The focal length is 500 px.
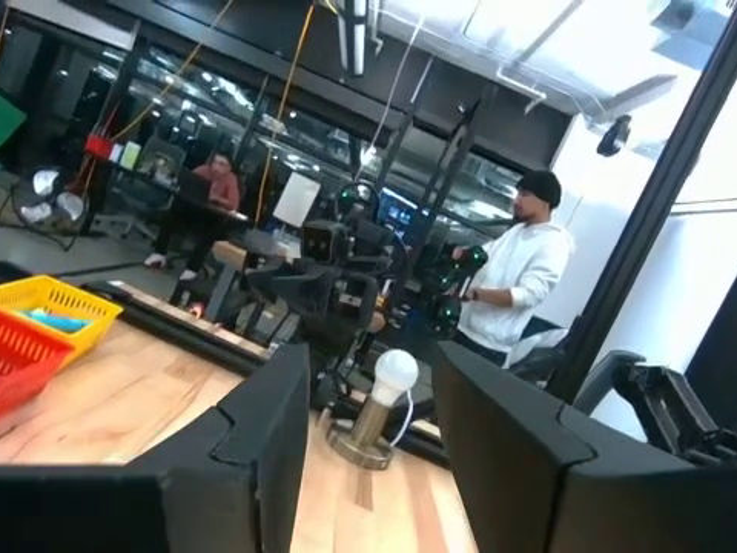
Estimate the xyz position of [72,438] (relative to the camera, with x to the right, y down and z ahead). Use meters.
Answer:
(-0.267, 0.146, 0.425)

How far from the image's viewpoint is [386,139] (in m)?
4.548

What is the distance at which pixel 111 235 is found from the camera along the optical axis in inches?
181.11

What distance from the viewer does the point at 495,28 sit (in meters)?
3.890

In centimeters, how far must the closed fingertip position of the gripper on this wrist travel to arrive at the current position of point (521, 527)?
4.6

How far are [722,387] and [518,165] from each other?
8.283ft

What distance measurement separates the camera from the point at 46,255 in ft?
11.293

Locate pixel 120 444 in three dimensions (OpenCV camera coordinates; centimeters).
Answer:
(-23.4, 15.8, 44.8)

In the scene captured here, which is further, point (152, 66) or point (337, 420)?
point (152, 66)

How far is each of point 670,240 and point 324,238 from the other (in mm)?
3662

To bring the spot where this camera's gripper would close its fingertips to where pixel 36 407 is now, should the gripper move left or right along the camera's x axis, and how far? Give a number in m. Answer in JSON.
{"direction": "left", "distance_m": 0.314}

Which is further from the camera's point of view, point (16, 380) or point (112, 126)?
point (112, 126)

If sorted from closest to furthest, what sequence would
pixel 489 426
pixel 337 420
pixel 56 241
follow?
pixel 489 426 → pixel 337 420 → pixel 56 241

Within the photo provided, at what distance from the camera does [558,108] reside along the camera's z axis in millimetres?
4473

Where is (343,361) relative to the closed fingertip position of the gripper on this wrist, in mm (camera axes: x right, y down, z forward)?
(-42, 112, 659)

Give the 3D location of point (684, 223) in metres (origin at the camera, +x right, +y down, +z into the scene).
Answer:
(2.162, -0.364, 3.576)

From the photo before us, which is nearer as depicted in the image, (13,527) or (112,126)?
(13,527)

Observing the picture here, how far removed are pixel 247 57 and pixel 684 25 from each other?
332.2 cm

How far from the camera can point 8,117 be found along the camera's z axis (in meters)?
4.222

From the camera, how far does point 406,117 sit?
4.557m

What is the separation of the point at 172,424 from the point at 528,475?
533 millimetres

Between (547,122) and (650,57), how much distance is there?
1.088 meters

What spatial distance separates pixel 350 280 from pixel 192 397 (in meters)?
0.253

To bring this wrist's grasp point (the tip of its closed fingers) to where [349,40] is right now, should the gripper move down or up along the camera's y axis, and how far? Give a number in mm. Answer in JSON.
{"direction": "up", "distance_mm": 1746}

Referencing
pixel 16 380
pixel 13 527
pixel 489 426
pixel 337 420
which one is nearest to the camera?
pixel 13 527

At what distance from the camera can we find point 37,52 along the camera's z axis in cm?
430.0

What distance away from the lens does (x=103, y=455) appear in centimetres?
42.3
